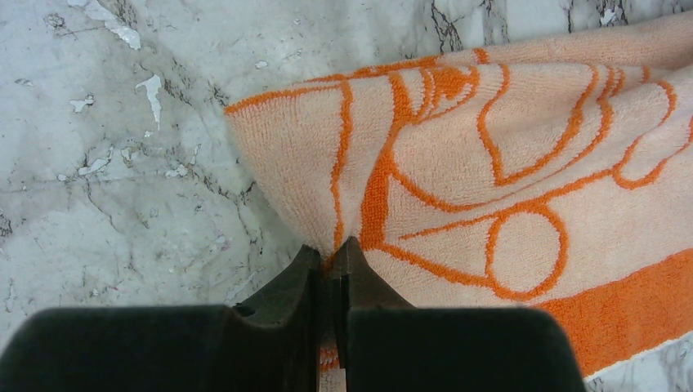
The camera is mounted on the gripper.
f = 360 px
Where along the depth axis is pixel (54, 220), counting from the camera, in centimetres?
~13.7 cm
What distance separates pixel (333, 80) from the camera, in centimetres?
~14.0 cm
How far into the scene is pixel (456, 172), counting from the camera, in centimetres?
~15.2 cm
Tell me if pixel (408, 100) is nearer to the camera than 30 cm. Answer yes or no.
yes
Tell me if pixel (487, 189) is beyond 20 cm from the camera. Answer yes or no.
no
